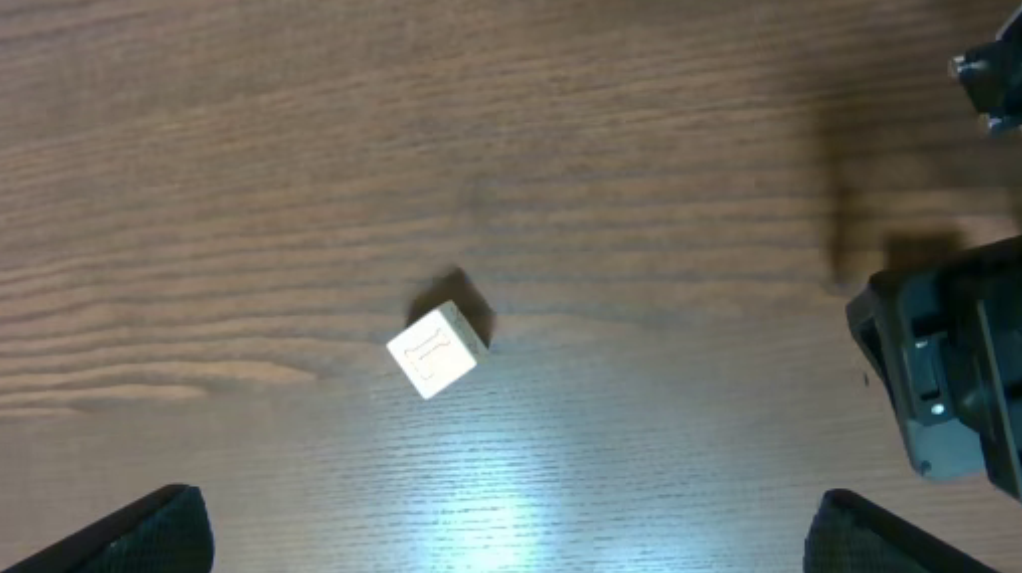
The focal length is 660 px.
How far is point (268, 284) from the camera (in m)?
0.32
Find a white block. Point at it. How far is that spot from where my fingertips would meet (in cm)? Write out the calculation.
Where the fingertips would meet: pixel (495, 523), depth ≈ 9.5 cm
White block: pixel (437, 350), depth ≈ 28.3 cm
Forward = object depth - fingertip depth = 28.3 - 9.5 = 18.8 cm
Right of the fingertips ≈ -2.7 cm
Down from the fingertips ≈ -0.8 cm
Total distance = √(forward² + right² + down²) = √(18.8² + (-2.7)² + (-0.8)²) = 19.0 cm
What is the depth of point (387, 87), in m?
0.30
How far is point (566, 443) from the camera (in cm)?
31.1
